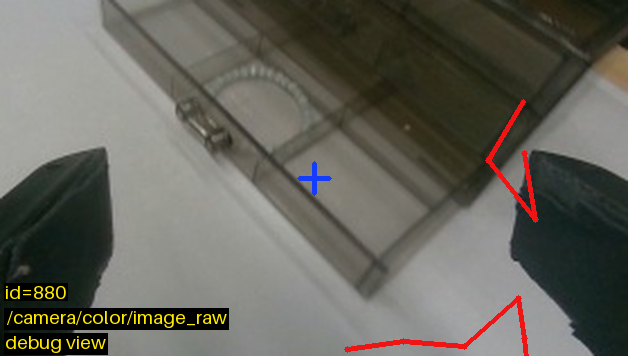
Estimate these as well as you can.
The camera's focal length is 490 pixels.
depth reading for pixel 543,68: 20.9 cm
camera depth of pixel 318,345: 21.1 cm
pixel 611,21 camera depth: 21.9 cm
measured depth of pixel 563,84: 20.7 cm
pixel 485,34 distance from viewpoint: 21.8 cm
